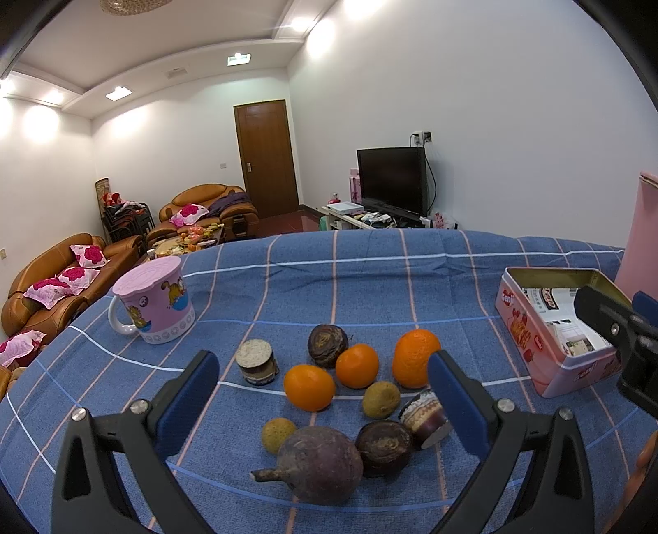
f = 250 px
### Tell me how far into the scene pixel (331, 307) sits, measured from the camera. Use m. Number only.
0.291

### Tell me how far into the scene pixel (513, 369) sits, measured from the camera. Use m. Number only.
0.170

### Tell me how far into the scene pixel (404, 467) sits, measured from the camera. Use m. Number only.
0.115

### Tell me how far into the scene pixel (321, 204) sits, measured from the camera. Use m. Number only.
3.558

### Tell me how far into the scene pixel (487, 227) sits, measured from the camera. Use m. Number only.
1.151

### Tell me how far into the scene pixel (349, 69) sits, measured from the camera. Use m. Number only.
1.817

